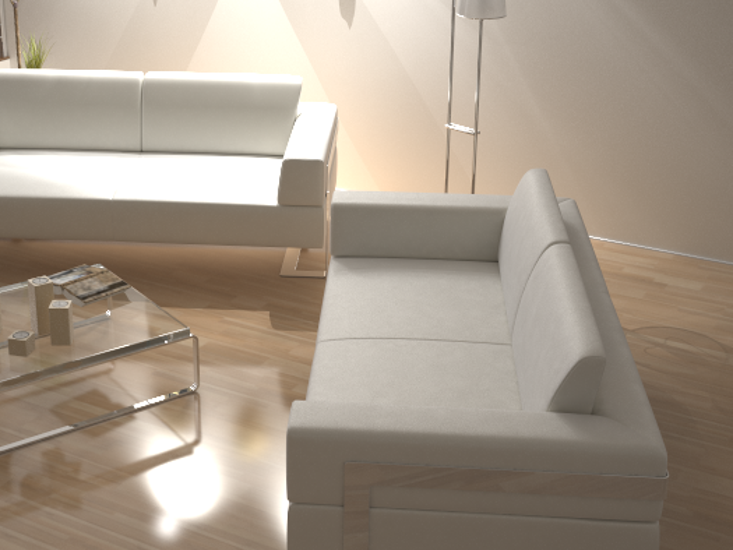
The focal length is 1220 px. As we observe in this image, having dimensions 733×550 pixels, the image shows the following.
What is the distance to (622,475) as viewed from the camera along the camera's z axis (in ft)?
9.66

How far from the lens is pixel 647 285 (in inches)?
207

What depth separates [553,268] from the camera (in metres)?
3.51

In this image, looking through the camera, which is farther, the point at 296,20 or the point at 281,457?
the point at 296,20

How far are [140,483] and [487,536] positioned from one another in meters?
1.23

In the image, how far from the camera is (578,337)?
309 cm

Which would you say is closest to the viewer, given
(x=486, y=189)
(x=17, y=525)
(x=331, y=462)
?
(x=331, y=462)

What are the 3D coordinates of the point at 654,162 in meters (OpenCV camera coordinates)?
(1.27, -0.50, 5.48)

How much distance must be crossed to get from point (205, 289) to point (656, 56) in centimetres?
218

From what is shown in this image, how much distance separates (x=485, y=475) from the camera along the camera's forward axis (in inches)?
116

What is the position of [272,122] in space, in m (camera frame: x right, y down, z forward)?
(-0.42, -0.69, 5.48)

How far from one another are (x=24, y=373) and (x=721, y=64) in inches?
124

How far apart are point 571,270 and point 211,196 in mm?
2001

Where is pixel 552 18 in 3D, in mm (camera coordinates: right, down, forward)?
(830, -1147, 5456)

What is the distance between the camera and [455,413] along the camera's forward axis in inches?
119

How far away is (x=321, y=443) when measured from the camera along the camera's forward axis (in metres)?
2.95

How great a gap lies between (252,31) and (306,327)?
206 cm

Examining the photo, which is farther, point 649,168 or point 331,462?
point 649,168

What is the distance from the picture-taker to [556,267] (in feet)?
11.5

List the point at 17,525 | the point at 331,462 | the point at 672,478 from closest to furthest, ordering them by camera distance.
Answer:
the point at 331,462
the point at 17,525
the point at 672,478

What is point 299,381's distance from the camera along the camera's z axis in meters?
4.39

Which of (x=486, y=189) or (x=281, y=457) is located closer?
(x=281, y=457)

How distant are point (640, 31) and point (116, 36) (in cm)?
289
